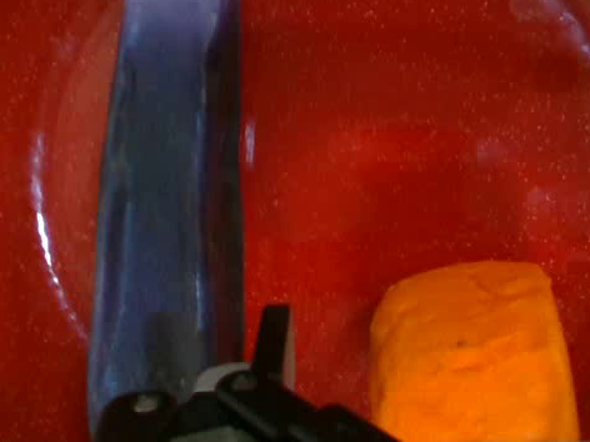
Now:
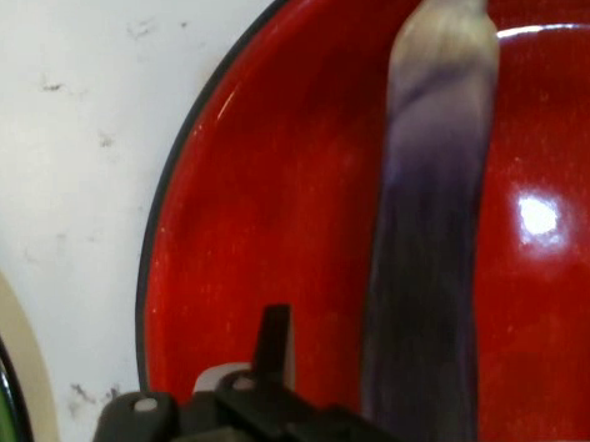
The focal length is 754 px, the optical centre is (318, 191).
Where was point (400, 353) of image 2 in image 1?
[132, 209]
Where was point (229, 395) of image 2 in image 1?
on the gripper
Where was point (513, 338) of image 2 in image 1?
[278, 211]
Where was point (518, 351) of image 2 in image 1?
[283, 223]
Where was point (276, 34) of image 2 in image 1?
out of view
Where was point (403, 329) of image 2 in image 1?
[135, 184]
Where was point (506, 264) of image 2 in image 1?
[273, 136]
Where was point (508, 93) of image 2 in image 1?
out of view
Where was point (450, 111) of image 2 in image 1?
out of view
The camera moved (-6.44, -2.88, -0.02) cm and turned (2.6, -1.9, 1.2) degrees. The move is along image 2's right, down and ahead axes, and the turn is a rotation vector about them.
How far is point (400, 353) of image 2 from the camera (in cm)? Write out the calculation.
Same point in image 1: (132, 209)
Lens distortion: small
Without the rotation = (132, 209) rotated by (-2.6, 1.9, -1.2) degrees = (159, 247)
Shift in x = 159 - 400 = -241 px
Pixels from centre = 159 - 318 = -159 px
Depth = (focal length * move right - pixels from centre * move ahead) / shift = (754 * (-6.44) - (-159) * (-0.02)) / (-241) = (-4855.76 - 3.18) / (-241) = -4858.94 / (-241) = 20.2 cm
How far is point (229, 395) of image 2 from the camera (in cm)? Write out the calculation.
Same point in image 1: it moves with the camera, so can't triangulate
Depth by eye: about 12.5 cm
